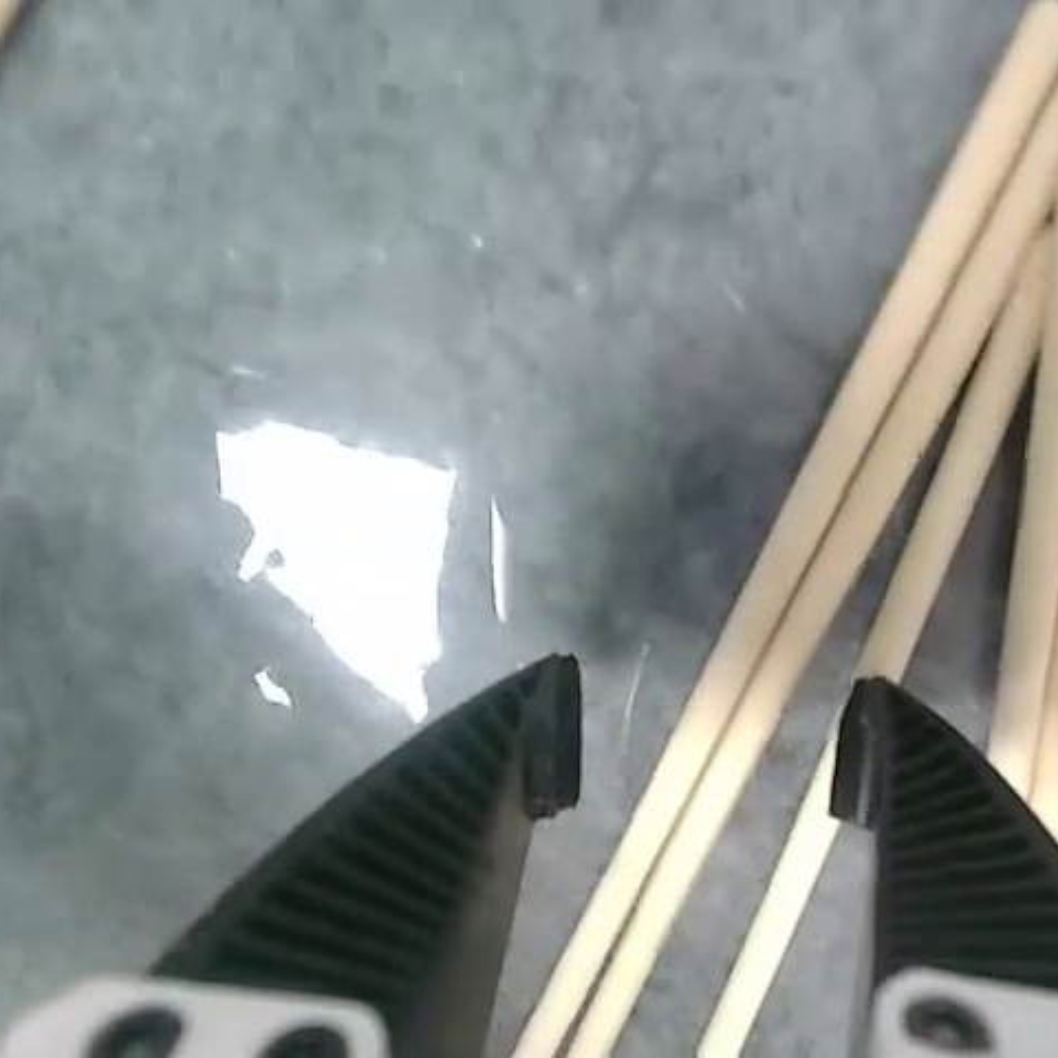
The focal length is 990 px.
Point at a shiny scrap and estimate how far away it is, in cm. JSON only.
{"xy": [342, 543], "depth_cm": 12.0}
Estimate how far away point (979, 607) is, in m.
0.118
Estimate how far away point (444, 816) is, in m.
0.097
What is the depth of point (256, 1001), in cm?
7.3
